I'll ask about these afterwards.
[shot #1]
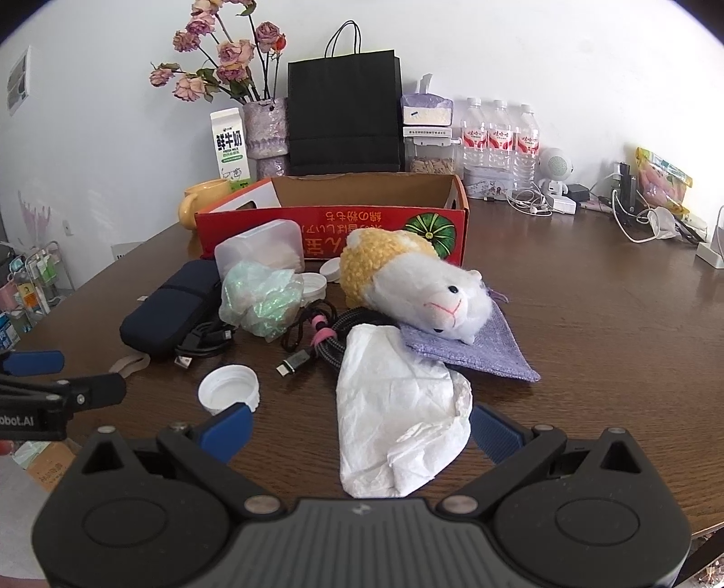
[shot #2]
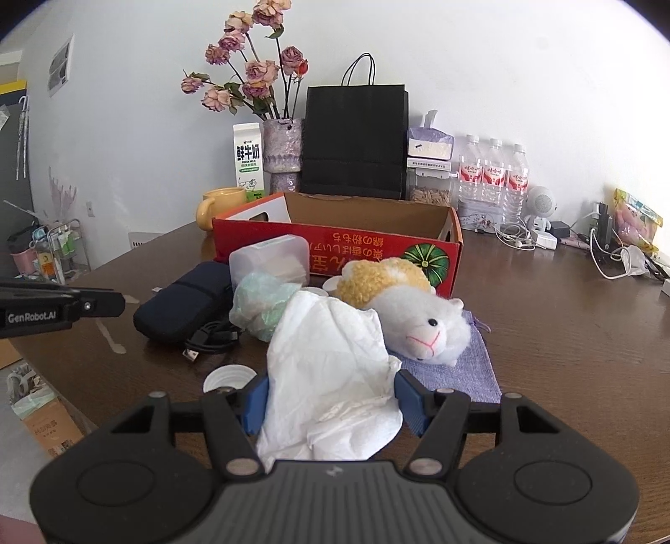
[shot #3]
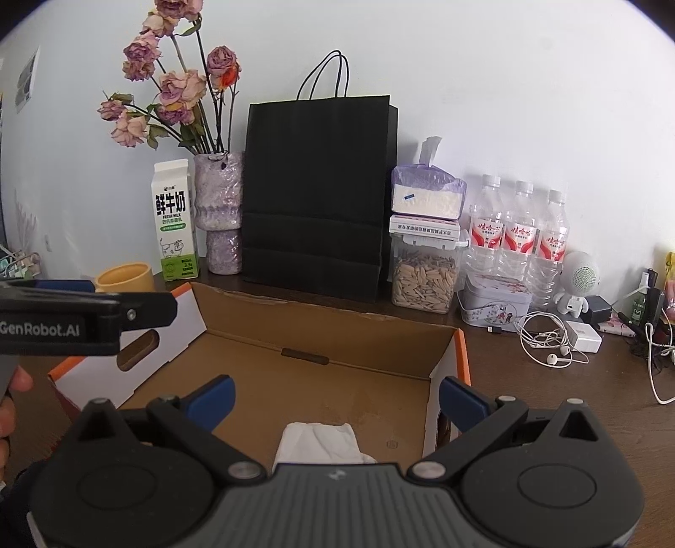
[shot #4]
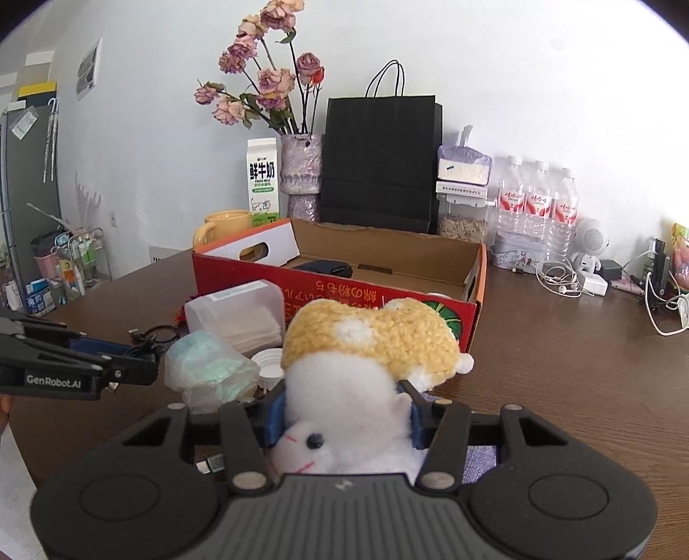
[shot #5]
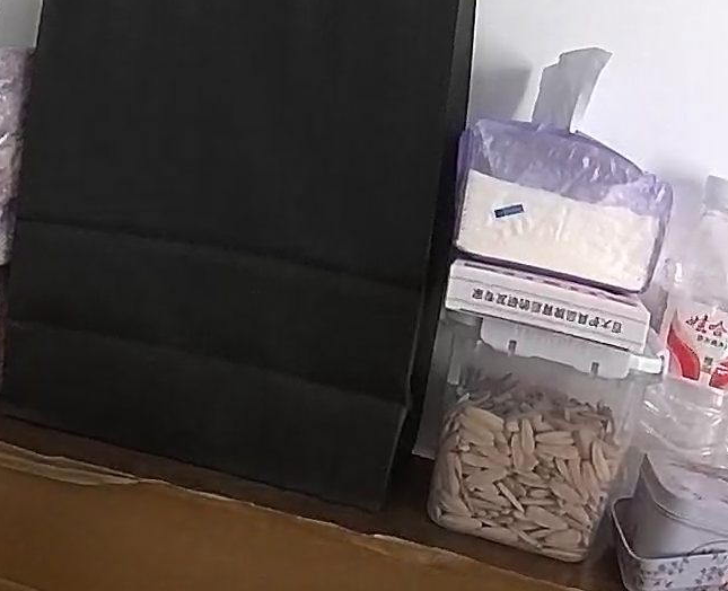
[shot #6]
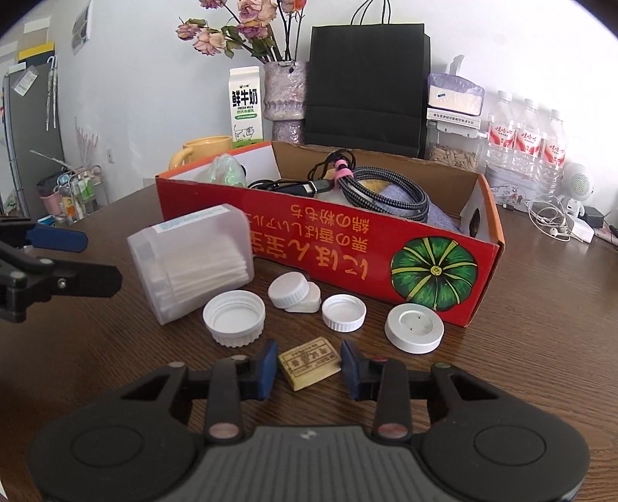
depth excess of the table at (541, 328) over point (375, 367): 8.1 centimeters
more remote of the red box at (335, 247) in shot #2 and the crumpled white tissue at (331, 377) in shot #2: the red box
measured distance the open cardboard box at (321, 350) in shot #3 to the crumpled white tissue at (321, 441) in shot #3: 12.7 centimeters
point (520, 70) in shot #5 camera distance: 51.5 centimeters
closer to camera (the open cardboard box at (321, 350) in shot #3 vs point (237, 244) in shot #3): the open cardboard box at (321, 350) in shot #3
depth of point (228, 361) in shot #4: 19.9 centimeters
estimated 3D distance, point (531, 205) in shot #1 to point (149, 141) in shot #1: 113.8 centimeters
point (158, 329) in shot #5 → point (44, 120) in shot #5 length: 14.7 centimeters
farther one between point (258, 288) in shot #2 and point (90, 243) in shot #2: point (90, 243) in shot #2
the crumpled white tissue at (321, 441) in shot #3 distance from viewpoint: 23.6 centimeters
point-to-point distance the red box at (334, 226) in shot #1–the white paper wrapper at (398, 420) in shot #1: 23.4 centimeters
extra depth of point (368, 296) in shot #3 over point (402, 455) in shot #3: 26.5 centimeters
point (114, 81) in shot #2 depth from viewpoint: 85.7 centimeters
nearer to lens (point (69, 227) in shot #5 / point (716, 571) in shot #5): point (716, 571) in shot #5
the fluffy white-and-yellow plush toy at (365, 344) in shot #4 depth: 14.0 centimeters
